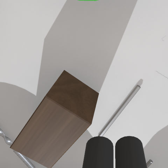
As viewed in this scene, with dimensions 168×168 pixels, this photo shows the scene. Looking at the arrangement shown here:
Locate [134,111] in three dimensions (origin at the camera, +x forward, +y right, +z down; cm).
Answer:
(15.4, 4.2, 2.3)

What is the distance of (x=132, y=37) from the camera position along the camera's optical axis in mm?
128

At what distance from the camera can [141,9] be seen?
0.388ft

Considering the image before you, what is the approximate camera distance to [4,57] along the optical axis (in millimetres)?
154

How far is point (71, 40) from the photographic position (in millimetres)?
137

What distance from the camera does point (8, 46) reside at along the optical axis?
0.491 feet

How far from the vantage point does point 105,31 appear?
0.130 meters

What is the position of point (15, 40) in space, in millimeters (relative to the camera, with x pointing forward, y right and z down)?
(146, -50, -32)

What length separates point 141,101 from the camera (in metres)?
0.149

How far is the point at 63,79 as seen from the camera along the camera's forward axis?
0.139 meters

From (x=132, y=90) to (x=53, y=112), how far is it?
0.209 feet
